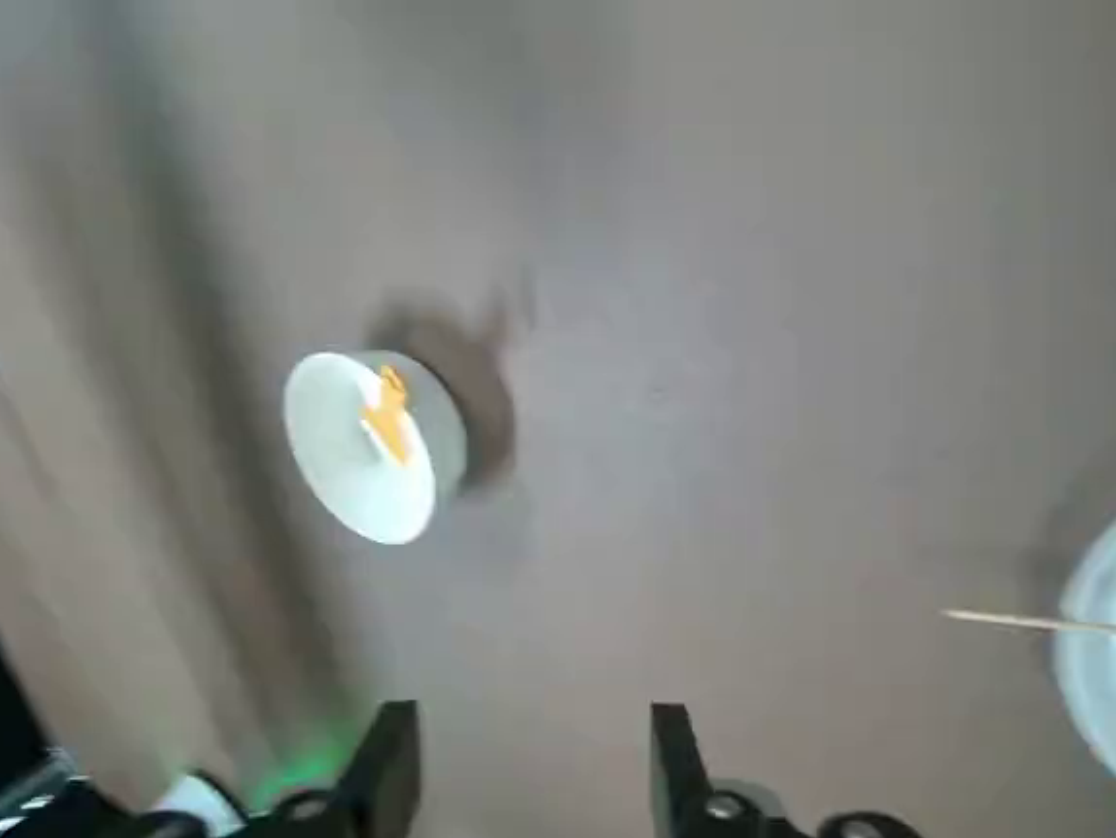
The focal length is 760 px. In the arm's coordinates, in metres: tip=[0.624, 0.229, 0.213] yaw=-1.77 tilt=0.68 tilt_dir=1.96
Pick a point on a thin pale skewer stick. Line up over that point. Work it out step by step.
Thin pale skewer stick: at (953, 613)
Going straight down, the gripper lands at: (845, 403)
Error right in the image ≈ 0.059 m
Error up in the image ≈ -0.086 m
Image right, in the arm's axes = (cos(yaw), sin(yaw)) = (cos(-1.77), sin(-1.77)) = (-0.198, -0.980)
Image up, in the arm's axes = (-sin(yaw), cos(yaw)) = (0.980, -0.198)
Move = error right × image right + error up × image up = 0.059 × (-0.198, -0.980) + (-0.086) × (0.980, -0.198) = (-0.096, -0.041) m
New position = tip + move = (0.624, 0.229) + (-0.096, -0.041) = (0.528, 0.188) m
Distance to move = √((-0.096)² + (-0.041)²) = 0.104 m
Lined up before moving (within 0.02 m)? 0.104 ≥ 0.02, so no
